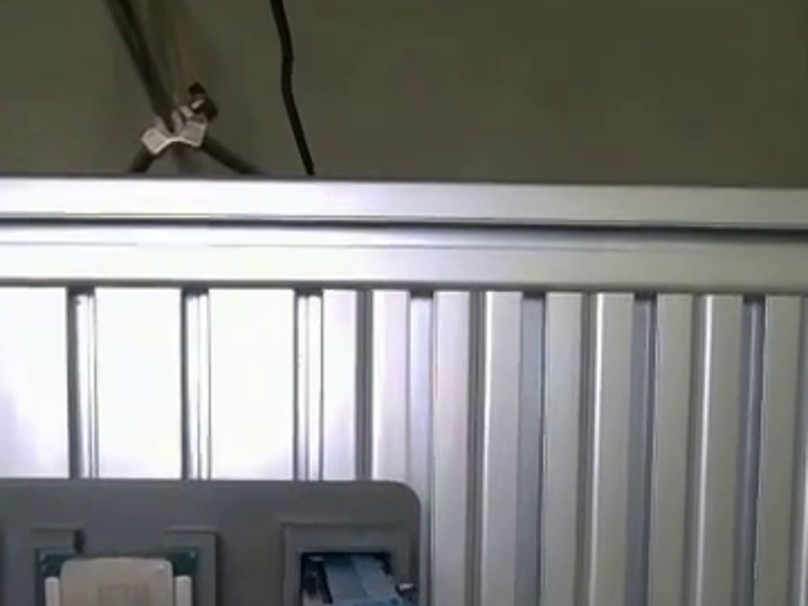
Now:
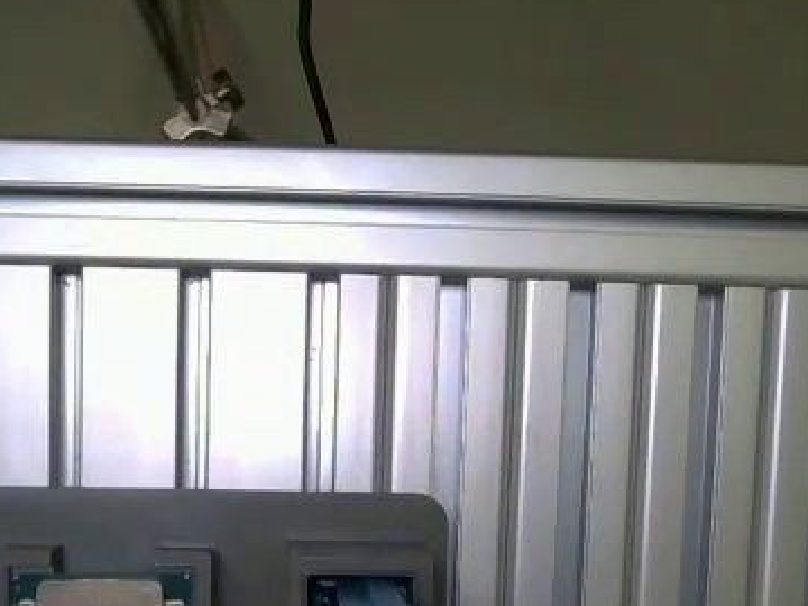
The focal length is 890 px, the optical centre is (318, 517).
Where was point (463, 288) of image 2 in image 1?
[431, 300]
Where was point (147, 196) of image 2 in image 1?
[151, 222]
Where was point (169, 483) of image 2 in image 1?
[176, 474]
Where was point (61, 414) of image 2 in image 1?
[78, 415]
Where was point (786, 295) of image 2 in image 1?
[715, 301]
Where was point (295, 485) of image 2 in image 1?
[287, 475]
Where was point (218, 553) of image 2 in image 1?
[221, 535]
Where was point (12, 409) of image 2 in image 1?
[34, 412]
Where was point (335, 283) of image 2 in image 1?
[318, 298]
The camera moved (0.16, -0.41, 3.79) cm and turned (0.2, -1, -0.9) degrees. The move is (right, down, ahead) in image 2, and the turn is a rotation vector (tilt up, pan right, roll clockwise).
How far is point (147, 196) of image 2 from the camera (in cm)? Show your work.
In image 1: (151, 222)
Lens distortion: small
Corrected for the turn = (151, 222) rotated by (-0.2, 1, 0.9) degrees = (172, 224)
Parallax in y = 224 - 196 = 28 px
Pixels from centre = 224 - 517 = -293 px
Depth = (focal length * move down - pixels from centre * move ahead) / parallax = (890 * (-0.41) - (-293) * 3.79) / 28 = (-364.9 - (-1110.47)) / 28 = 745.57 / 28 = 26.6 cm
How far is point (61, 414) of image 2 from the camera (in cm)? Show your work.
In image 1: (78, 415)
Lens distortion: small
Corrected for the turn = (78, 415) rotated by (-0.2, 1, 0.9) degrees = (96, 415)
Parallax in x = 96 - 61 = 35 px
Pixels from centre = 96 - 318 = -222 px
Depth = (focal length * move right - pixels from centre * move ahead) / parallax = (890 * 0.16 - (-222) * 3.79) / 35 = (142.4 - (-841.38)) / 35 = 983.78 / 35 = 28.1 cm
